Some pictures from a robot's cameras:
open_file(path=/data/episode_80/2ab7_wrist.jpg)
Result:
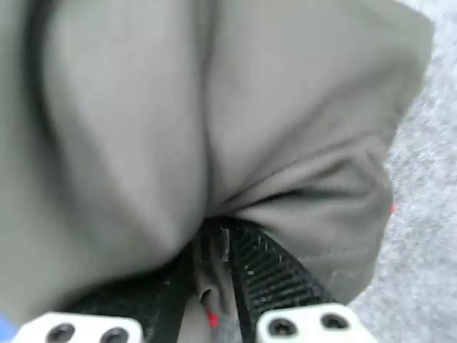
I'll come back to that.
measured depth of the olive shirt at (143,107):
12 cm
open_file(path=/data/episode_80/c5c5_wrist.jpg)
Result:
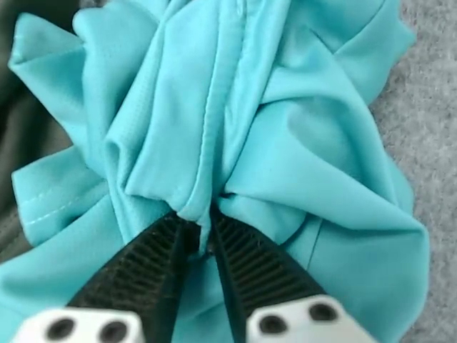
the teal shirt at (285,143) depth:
11 cm
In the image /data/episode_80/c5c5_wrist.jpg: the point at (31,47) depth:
11 cm
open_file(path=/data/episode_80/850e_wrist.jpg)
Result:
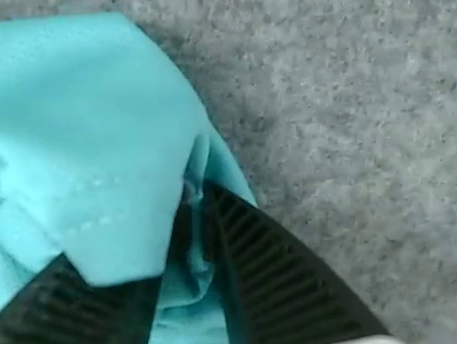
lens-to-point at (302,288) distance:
10 cm
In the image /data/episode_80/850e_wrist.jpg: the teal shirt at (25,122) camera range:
10 cm
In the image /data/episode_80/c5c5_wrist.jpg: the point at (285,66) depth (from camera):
12 cm
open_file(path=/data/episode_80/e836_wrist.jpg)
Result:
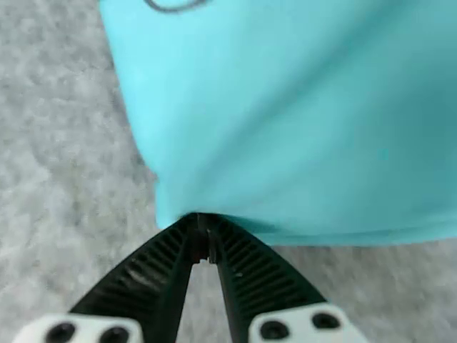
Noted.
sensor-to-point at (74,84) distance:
12 cm
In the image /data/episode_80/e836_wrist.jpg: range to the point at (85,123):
13 cm
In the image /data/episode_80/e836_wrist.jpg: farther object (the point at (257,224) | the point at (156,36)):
The point at (257,224)
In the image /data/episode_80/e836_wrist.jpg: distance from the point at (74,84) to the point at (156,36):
4 cm
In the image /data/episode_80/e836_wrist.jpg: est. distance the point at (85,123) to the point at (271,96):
7 cm
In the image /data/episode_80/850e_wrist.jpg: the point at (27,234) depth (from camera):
12 cm
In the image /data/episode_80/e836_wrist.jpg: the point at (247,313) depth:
8 cm
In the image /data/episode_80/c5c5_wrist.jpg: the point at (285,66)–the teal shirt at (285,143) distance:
3 cm
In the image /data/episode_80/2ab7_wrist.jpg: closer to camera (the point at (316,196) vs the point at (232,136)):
The point at (232,136)
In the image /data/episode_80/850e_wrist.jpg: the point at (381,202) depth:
13 cm
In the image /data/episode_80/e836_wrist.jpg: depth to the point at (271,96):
12 cm
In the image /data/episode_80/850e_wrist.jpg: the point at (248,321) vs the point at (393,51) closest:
The point at (248,321)
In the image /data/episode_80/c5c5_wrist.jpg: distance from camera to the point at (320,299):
8 cm
